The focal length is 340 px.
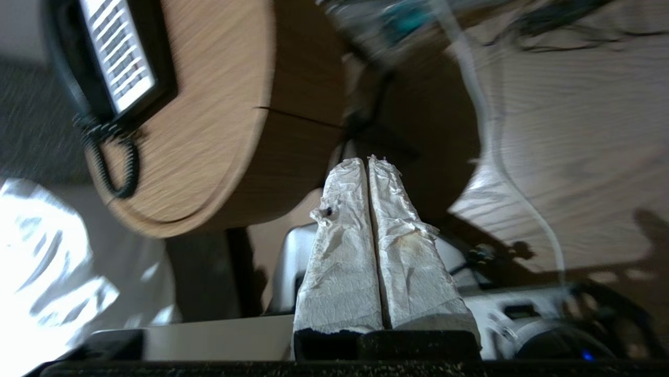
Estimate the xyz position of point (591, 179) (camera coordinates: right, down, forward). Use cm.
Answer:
(53.1, -2.2, 69.0)

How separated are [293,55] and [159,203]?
26.2 cm

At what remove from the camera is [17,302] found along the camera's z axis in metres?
0.63

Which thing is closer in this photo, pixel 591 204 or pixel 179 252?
pixel 591 204

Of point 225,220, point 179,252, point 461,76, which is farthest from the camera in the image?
point 179,252

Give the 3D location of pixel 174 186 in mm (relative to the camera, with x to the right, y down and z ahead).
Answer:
(-204, -5, 421)

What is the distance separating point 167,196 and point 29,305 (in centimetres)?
47.4

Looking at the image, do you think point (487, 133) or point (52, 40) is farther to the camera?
point (487, 133)

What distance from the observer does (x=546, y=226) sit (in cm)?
73.8

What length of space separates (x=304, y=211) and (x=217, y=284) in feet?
1.14

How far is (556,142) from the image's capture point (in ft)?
2.35

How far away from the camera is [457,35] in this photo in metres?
0.79

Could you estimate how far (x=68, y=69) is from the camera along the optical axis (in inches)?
16.14

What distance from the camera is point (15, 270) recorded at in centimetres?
63.8

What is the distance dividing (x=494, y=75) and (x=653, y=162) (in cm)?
34.8

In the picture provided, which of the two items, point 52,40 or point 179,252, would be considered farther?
point 179,252

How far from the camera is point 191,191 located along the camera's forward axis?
1.320ft

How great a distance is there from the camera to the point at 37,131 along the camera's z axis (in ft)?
2.31

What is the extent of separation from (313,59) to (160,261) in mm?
738

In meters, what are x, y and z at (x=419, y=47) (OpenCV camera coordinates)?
(0.208, -0.357, 0.837)

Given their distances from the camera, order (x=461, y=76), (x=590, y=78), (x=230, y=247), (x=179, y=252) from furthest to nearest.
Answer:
(x=230, y=247)
(x=179, y=252)
(x=461, y=76)
(x=590, y=78)

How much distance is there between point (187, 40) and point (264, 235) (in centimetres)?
79.4

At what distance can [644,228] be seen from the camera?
2.152 ft
